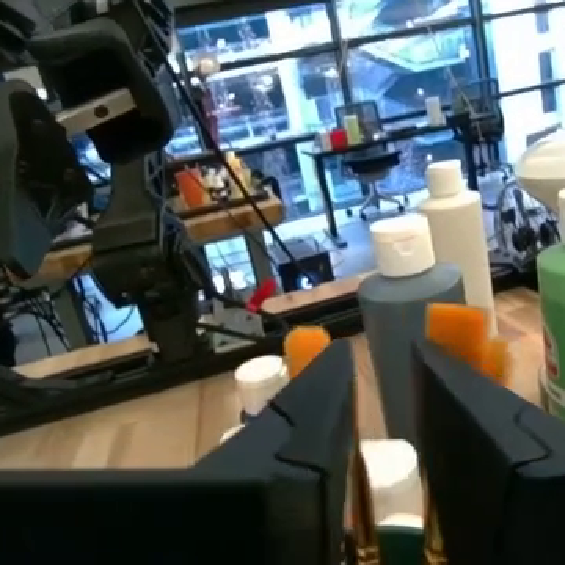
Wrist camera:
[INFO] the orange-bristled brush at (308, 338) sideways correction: Left: 19 millimeters.
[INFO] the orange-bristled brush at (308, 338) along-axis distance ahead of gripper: 12 millimeters.
